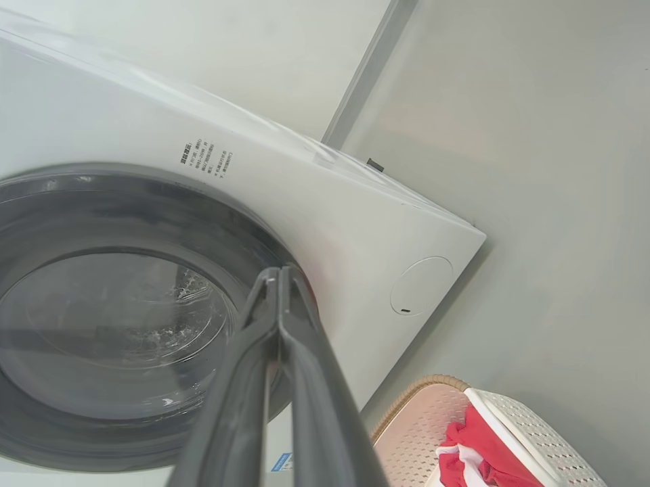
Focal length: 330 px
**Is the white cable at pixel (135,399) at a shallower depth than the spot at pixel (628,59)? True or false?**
There isn't a white cable in this view.

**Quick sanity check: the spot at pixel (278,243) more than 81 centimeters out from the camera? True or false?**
False.

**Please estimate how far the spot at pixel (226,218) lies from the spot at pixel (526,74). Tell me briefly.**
I'd say 59.3 centimeters.

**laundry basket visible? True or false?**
True.

